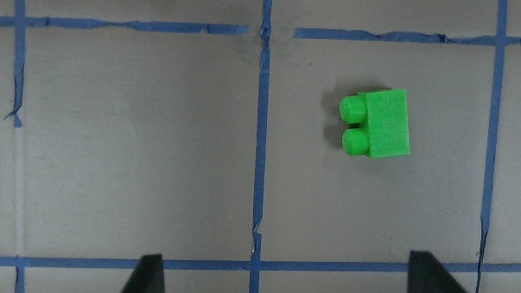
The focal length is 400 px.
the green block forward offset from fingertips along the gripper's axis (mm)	221
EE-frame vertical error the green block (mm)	37 up
